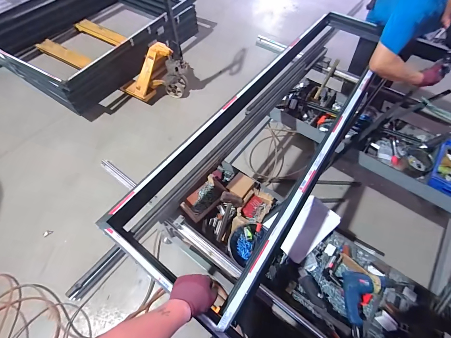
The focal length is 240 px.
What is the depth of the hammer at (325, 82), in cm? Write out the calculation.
Edges: (338, 59), (313, 101)
True span across the view: about 33.0 cm
Span in the image = sqrt((338 - 313)^2 + (101 - 59)^2) = 49 px
Depth = focal length * true span / span in the image = 240 * 33.0 / 49 = 161.6 cm
